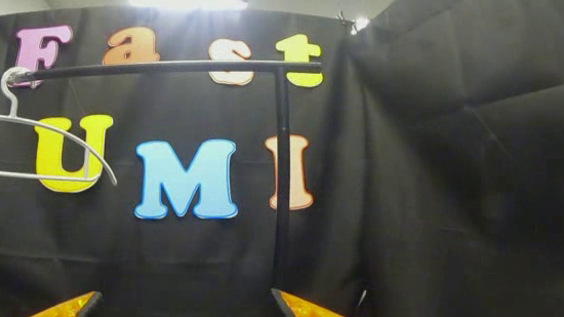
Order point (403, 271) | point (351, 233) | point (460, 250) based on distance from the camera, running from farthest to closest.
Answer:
point (351, 233)
point (403, 271)
point (460, 250)

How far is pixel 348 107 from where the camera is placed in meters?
1.209

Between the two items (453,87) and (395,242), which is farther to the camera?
(395,242)

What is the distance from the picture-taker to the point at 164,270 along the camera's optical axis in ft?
3.003

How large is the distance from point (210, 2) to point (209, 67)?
1.156 meters

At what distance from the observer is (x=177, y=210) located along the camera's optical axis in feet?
3.242

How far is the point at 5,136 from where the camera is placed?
2.816ft

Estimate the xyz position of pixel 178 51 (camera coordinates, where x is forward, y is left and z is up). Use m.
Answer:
(1.195, 0.389, 0.487)

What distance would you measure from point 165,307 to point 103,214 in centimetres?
39.4

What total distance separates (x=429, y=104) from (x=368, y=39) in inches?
19.23

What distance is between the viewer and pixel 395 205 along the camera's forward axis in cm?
100.0

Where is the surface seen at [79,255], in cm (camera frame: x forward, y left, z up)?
(82.9, 60.5, -35.3)

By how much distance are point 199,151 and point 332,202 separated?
0.495 m

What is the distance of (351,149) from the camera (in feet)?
3.792

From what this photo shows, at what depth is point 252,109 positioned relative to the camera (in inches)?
46.07

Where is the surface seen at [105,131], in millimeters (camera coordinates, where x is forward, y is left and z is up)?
(1010, 605, 108)

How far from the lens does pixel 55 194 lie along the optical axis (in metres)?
0.863

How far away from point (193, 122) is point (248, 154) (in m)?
0.231

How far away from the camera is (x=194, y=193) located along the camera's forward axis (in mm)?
1027

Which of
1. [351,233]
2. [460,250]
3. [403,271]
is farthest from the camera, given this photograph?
[351,233]

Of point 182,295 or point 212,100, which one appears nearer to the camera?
point 182,295

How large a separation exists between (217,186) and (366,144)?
1.823 ft

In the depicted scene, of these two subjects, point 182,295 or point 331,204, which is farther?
point 331,204
